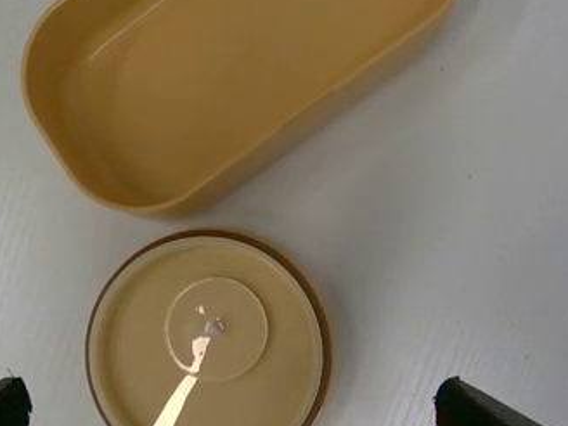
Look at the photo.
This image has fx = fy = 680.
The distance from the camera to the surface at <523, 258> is 301 millimeters.
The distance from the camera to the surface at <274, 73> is 318 millimeters.
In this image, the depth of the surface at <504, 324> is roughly 297 millimeters.
